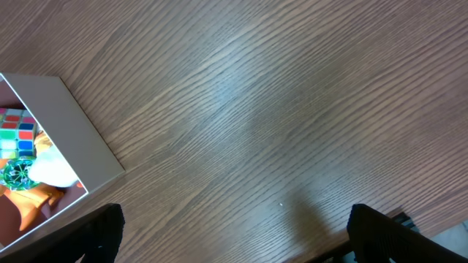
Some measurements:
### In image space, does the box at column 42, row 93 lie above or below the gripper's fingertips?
above

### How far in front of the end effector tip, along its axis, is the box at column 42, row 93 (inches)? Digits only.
10.0

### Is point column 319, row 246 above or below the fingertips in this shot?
below

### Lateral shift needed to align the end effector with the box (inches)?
10.7 to the left

